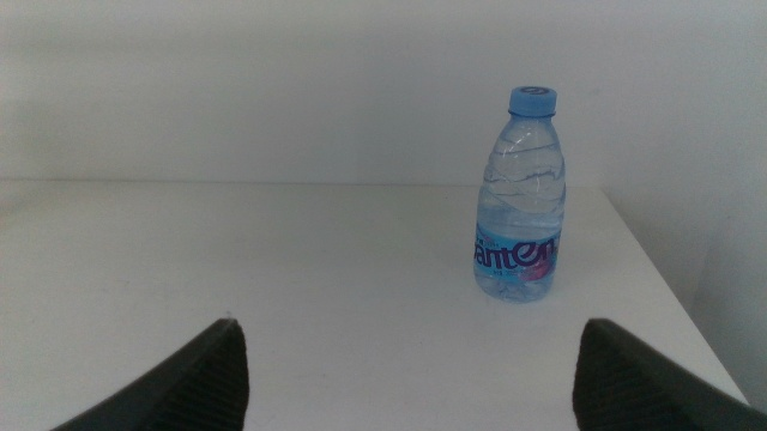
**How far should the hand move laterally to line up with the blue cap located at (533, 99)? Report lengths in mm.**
Right 97 millimetres.

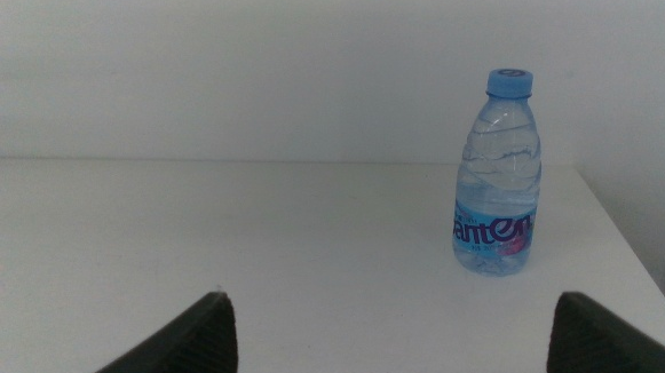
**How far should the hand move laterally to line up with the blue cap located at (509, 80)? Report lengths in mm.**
Right 97 millimetres.

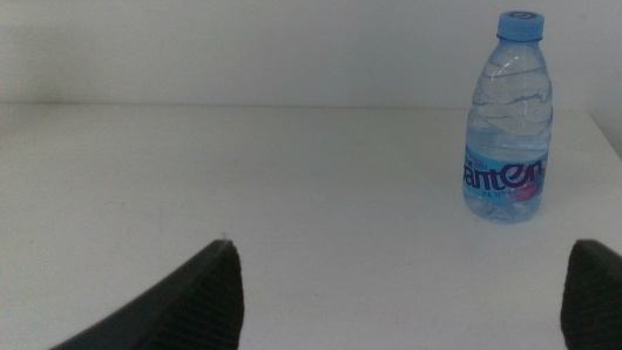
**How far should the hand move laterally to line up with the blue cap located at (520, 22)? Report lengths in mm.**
Right 95 millimetres.

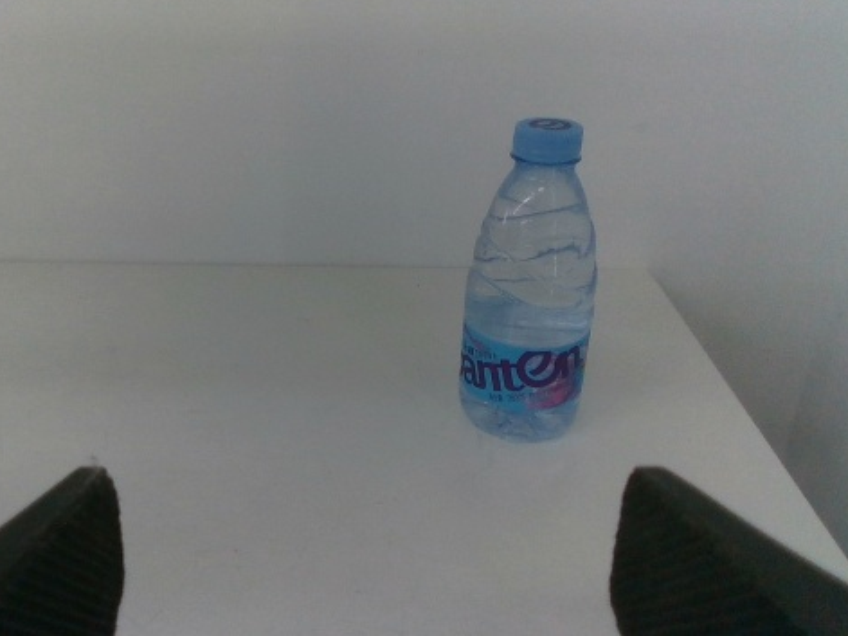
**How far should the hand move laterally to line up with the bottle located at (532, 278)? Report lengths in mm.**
Right 94 millimetres.

